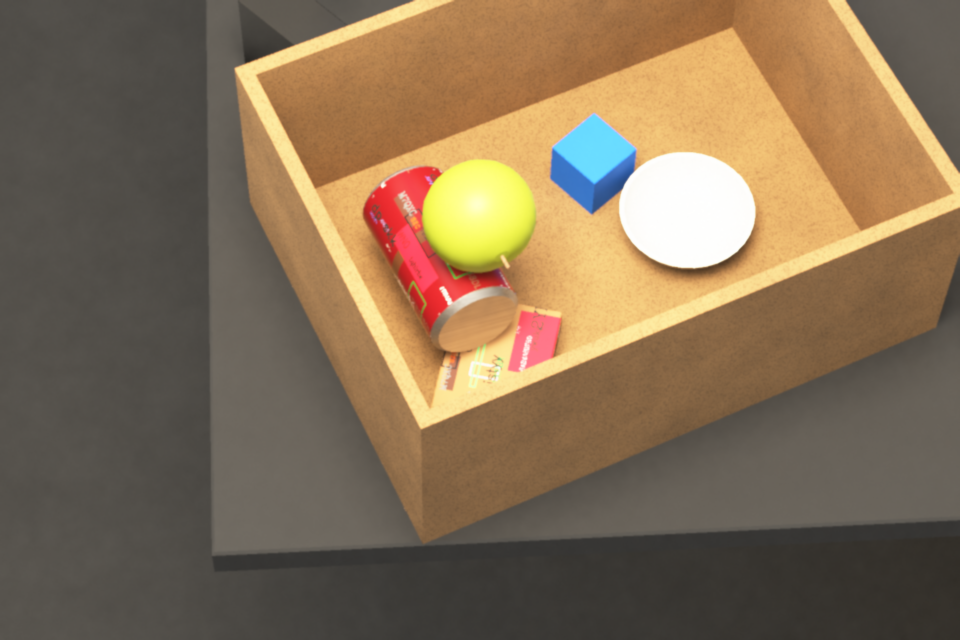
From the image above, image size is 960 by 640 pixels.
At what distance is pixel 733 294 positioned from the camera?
175.0cm

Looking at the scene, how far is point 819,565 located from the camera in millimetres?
2726

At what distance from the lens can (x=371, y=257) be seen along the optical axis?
6.415 feet

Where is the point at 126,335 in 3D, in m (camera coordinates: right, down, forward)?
(-0.369, 0.016, 2.846)

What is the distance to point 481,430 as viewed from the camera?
1.741 metres

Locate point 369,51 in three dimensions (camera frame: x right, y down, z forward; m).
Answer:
(-0.076, -0.184, 1.868)

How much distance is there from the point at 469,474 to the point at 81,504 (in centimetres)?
104.3

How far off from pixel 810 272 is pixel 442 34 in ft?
1.043

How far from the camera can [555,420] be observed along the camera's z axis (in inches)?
70.02

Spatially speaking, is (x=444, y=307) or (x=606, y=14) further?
(x=606, y=14)

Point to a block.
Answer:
(592, 163)

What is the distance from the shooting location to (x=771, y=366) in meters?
1.863

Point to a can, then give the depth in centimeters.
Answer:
(426,277), 185.0 centimeters

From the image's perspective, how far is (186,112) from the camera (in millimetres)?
2985

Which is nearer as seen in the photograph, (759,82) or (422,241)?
(422,241)

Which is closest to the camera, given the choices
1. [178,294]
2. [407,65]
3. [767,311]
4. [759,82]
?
[767,311]

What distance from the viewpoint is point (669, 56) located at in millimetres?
2045

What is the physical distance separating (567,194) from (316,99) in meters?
0.210

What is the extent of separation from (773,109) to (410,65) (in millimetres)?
291
